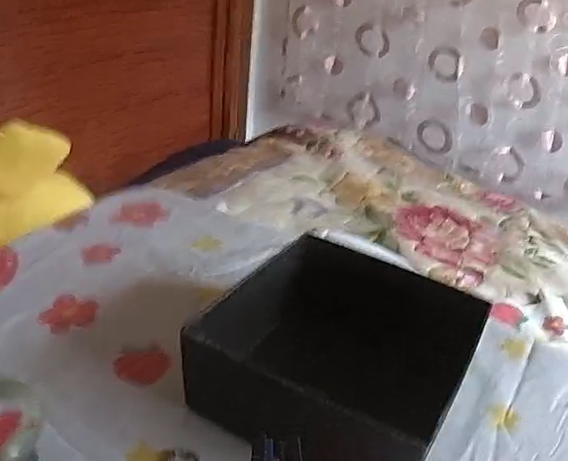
Can you tell if the surface at 290,143 is closer to the camera than the surface at 275,100?
[A] Yes
[B] No
[A]
Less than 2m between the lens and the surface at 22,2?
[A] No
[B] Yes
[B]
closer to camera: the surface at 215,195 or the surface at 193,368?
[A] the surface at 193,368
[B] the surface at 215,195
[A]
How far is the surface at 288,154 from me, looking through this camera?
[A] 1.287m
[B] 2.373m
[A]
